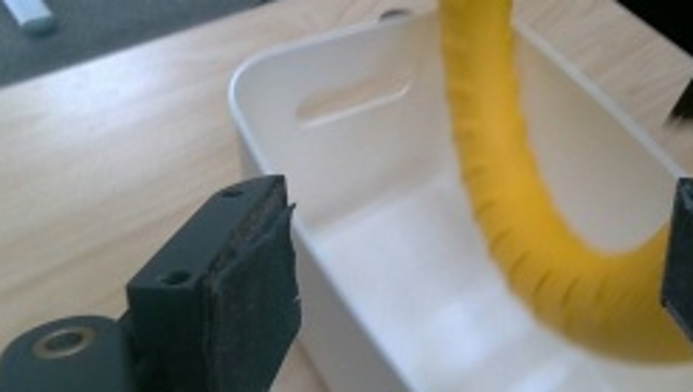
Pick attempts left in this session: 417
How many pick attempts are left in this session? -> There are 417 pick attempts left.
Camera distance of the bin at (x=269, y=102)? -> 33.9 centimetres
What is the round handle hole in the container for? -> The handle hole is a long slot, not round.
Tell me the distance from the camera to pixel (x=77, y=277). -> 40.3 centimetres
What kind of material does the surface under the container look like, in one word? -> Wood
How much more distant than pixel (x=133, y=269) is pixel (x=49, y=108)? -> 7.8 centimetres
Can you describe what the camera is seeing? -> A white plastic container with a slot-shaped handle sits on a light wood-grain surface. A curved yellow object with short creases along it hangs down into the container. Dark gripper fingers show at the left and right edges.
